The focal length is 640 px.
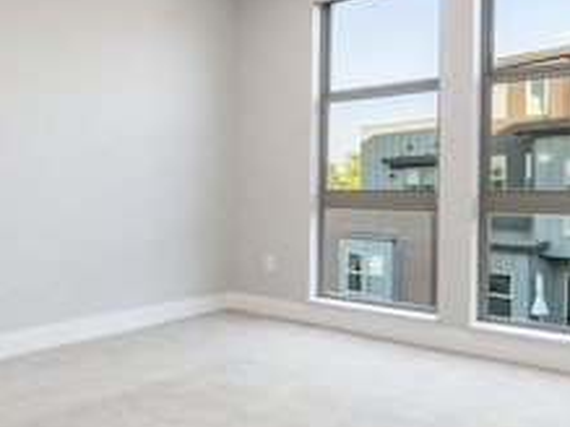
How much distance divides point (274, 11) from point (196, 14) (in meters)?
0.61

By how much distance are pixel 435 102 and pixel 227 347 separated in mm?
2038

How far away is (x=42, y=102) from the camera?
138 inches

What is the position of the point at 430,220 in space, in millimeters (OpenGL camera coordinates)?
(871, -30, -4439)

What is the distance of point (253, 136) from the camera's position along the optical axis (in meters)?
5.03

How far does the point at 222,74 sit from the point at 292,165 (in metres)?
0.91

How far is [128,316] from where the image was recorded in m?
4.15

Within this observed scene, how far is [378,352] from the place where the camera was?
157 inches

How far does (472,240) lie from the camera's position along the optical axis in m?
4.13

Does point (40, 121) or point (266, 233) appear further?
point (266, 233)

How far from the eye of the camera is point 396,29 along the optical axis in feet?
15.1

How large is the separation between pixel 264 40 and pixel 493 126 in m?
1.78

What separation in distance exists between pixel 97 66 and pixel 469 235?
8.10 ft

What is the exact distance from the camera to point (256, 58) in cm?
501

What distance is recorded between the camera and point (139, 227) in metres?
4.25

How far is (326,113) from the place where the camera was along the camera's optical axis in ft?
16.0

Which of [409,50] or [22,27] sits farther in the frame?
[409,50]

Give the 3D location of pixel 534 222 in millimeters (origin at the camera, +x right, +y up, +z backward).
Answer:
(1349, -39, -4071)

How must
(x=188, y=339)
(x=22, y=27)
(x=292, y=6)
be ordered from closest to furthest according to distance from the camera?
(x=22, y=27) → (x=188, y=339) → (x=292, y=6)

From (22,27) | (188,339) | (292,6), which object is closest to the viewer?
(22,27)

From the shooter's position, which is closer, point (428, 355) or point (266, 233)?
point (428, 355)

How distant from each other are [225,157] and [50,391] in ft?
8.56

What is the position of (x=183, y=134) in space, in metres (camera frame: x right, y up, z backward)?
(-0.76, 0.58, -4.61)
